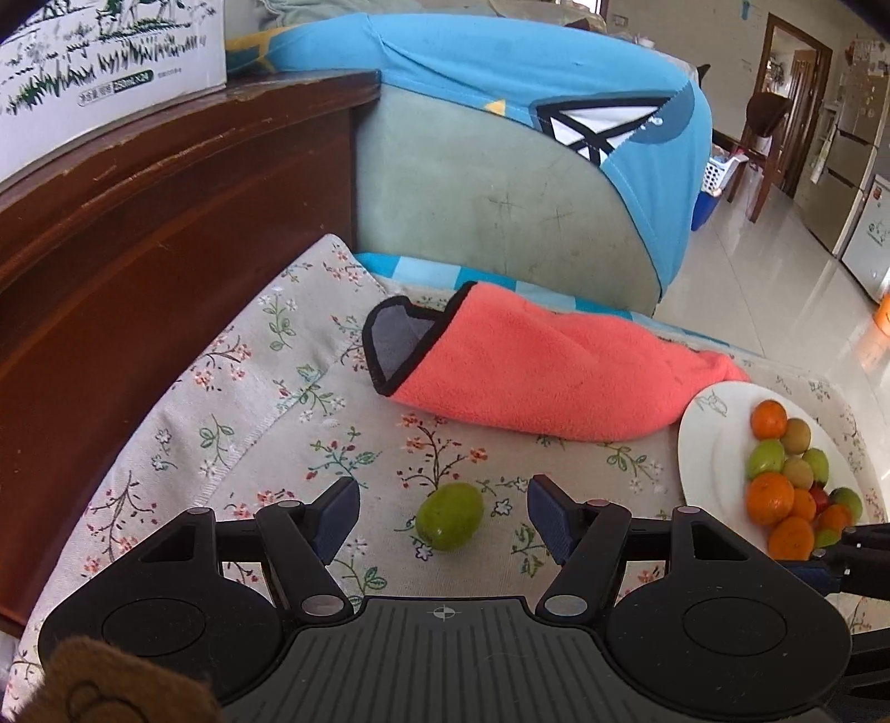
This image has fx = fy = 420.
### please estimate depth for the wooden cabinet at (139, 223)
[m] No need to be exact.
0.16 m.

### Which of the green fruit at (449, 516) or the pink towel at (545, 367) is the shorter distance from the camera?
The green fruit.

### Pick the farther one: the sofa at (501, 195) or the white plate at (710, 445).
The sofa.

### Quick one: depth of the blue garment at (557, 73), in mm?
253 mm.

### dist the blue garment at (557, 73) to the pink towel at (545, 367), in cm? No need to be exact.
24 cm.

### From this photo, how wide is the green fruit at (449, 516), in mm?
36 mm.

